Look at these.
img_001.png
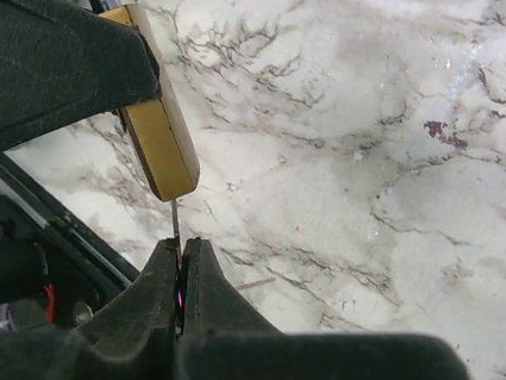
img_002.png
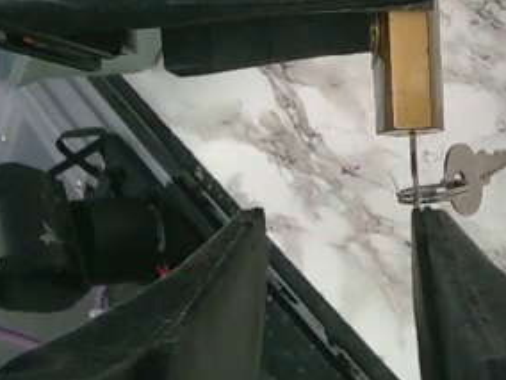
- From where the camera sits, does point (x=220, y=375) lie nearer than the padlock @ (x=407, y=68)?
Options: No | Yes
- Yes
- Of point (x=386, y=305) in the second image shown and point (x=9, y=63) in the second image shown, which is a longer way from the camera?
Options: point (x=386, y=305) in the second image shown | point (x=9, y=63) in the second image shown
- point (x=9, y=63) in the second image shown
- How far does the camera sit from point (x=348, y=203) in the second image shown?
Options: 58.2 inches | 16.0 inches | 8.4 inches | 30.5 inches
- 16.0 inches
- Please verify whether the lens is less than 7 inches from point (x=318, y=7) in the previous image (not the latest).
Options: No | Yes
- No
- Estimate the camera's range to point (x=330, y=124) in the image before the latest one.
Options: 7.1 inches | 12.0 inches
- 12.0 inches
